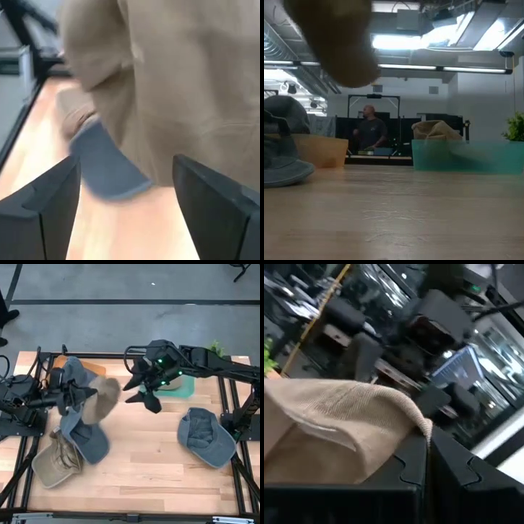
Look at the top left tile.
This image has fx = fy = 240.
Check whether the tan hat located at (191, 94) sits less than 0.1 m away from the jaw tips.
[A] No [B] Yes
[B] Yes
